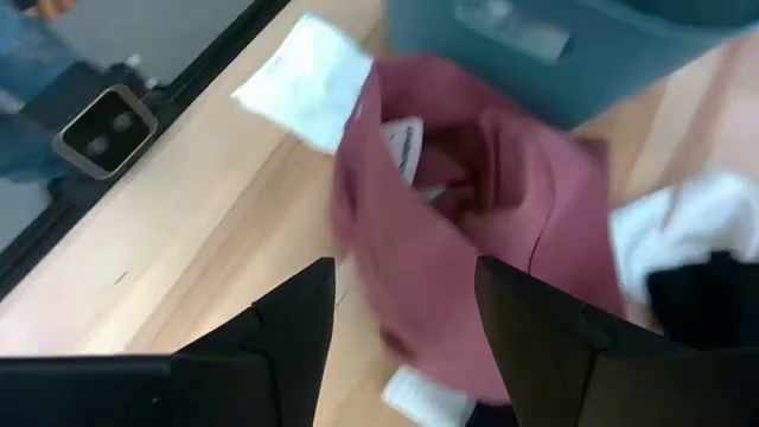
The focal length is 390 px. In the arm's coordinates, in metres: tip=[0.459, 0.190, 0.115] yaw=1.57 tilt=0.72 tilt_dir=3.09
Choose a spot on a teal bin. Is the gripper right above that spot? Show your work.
Teal bin: at (571, 53)
Going straight down, the gripper lands at: (394, 310)
Offset right in the picture ≈ 0.082 m
Offset up in the picture ≈ 0.114 m
Picture right, in the arm's axes = (cos(yaw), sin(yaw)) = (cos(1.57), sin(1.57)) = (0.001, 1.000)
Picture up, in the arm's axes = (-sin(yaw), cos(yaw)) = (-1.000, 0.001)
Move = offset right × picture right + offset up × picture up = 0.082 × (0.001, 1.000) + 0.114 × (-1.000, 0.001) = (-0.114, 0.082) m
Target = tip + move = (0.459, 0.190) + (-0.114, 0.082) = (0.345, 0.272) m
Distance to move = √((-0.114)² + 0.082²) = 0.140 m
Lined up (within 0.02 m)? 0.140 ≥ 0.02, so no
